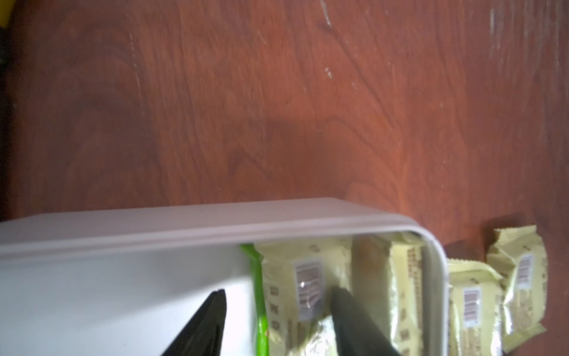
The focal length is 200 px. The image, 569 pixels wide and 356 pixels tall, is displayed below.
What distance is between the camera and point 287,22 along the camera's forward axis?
4.54 inches

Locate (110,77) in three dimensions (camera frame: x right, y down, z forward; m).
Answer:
(-0.083, -0.048, 0.097)

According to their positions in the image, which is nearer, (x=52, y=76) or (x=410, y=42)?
(x=52, y=76)

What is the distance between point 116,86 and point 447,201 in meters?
0.218

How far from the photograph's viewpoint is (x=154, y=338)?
0.107m

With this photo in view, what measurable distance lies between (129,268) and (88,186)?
43 mm

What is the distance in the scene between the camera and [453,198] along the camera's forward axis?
0.148 metres

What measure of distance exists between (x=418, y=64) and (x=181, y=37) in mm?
150

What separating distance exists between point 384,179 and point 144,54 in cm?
15.5

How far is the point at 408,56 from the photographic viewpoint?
13.4cm

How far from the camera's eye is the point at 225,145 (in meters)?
0.111

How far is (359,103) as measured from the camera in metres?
0.128

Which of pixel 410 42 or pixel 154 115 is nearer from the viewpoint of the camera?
pixel 154 115

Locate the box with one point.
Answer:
[184, 229]

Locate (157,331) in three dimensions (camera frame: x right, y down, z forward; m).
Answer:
(-0.067, 0.076, 0.107)

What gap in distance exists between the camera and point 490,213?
0.157m

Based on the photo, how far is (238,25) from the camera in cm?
10.9
